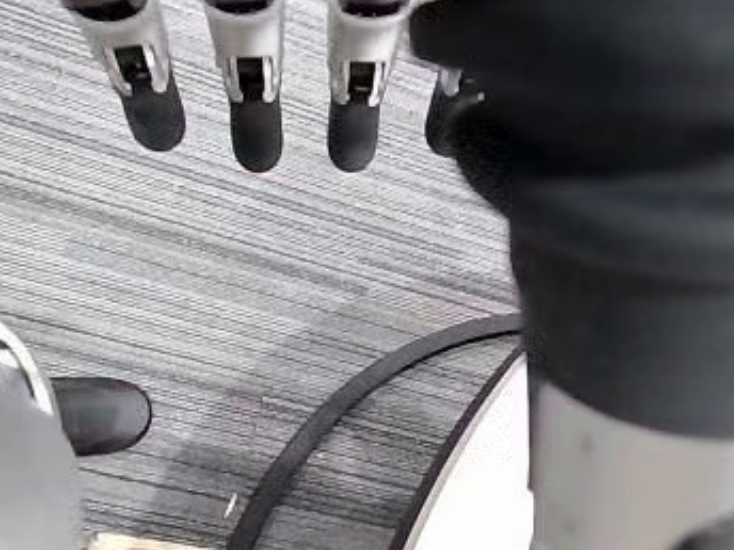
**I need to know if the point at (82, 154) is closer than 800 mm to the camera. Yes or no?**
Yes.

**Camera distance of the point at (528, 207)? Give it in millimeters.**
The depth is 64 mm.

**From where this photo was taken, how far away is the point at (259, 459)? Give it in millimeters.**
About 539 mm from the camera.

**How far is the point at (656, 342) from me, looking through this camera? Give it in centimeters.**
About 6.7 cm.

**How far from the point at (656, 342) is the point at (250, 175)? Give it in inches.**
It comes to 22.1 in.

